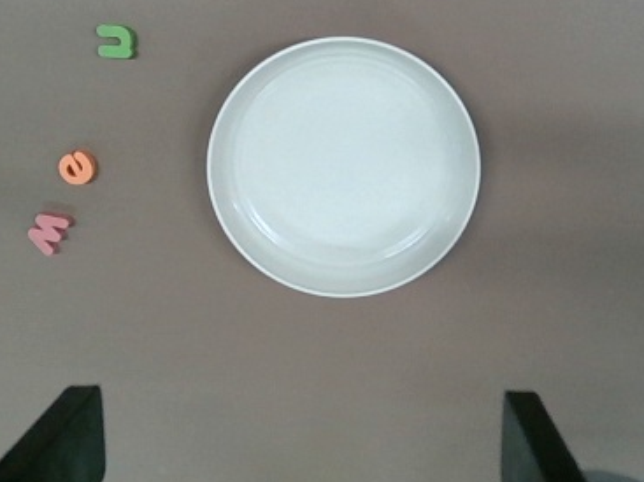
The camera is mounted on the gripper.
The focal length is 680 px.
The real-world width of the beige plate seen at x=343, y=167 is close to 198 mm.
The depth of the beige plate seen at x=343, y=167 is 512 mm.
